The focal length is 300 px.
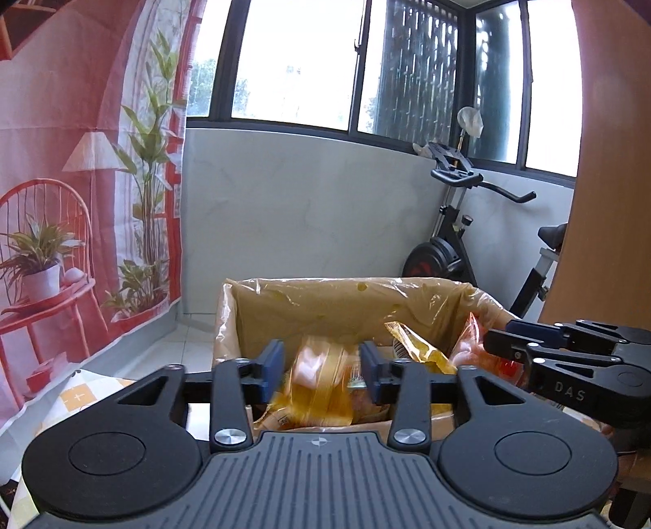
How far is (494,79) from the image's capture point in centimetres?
140.5

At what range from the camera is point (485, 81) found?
4.868 feet

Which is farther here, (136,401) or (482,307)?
(482,307)

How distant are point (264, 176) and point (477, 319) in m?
1.334

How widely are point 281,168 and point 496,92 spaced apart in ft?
4.719

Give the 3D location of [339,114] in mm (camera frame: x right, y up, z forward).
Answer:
(114, 921, 1572)

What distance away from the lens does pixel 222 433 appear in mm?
60

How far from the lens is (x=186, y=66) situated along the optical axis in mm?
965

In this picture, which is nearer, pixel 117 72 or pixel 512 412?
pixel 512 412

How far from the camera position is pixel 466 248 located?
1.577 m

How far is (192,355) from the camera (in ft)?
4.088

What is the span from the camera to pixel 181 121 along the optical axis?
41.88 inches

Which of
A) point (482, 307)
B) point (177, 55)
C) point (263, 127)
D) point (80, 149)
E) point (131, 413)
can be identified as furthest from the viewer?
point (263, 127)

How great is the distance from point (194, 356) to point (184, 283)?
0.443m

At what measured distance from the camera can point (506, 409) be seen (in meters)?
0.062

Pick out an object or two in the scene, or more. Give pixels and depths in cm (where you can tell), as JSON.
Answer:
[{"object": "yellow wrapper", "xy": [419, 346], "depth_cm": 24.7}, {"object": "blurred yellow packet", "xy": [321, 378]}, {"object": "cardboard box", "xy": [325, 301], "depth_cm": 31.0}, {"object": "wooden panel", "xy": [610, 162]}]

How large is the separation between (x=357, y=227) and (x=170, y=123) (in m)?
1.099

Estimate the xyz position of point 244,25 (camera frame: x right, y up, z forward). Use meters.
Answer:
(-0.417, 1.385, 1.225)
